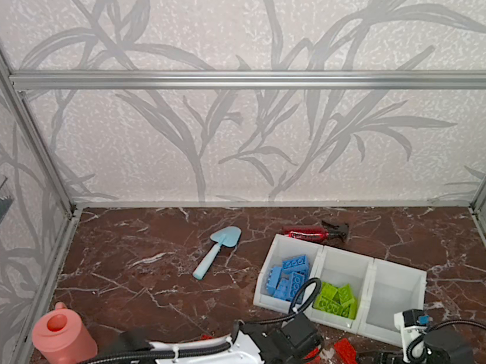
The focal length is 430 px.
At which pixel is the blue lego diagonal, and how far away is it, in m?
(273, 277), 1.042 m
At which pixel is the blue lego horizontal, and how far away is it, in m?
(301, 263), 1.043 m
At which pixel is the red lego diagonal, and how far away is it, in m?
(345, 349), 0.928 m
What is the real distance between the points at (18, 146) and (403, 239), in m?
1.00
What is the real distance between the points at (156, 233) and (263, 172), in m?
0.34
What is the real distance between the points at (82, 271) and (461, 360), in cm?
87.5
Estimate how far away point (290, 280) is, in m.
1.02
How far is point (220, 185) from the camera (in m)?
1.23
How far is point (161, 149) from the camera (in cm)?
113.1
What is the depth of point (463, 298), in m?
1.04
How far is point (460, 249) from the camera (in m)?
1.14
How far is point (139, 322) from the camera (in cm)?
99.9
